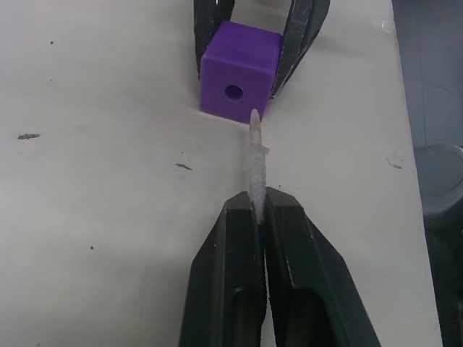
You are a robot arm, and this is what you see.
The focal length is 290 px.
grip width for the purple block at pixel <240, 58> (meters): 0.03
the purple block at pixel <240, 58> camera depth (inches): 4
